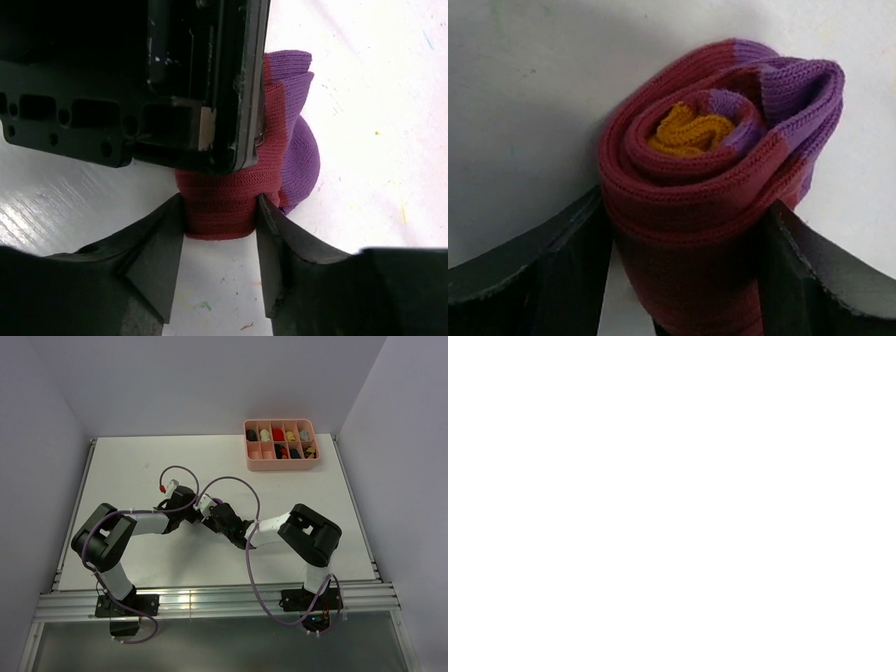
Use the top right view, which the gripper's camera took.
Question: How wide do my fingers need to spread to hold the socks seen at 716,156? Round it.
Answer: 5 centimeters.

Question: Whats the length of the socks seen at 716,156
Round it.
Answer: 10 centimeters.

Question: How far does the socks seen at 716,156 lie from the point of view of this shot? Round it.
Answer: 12 centimeters.

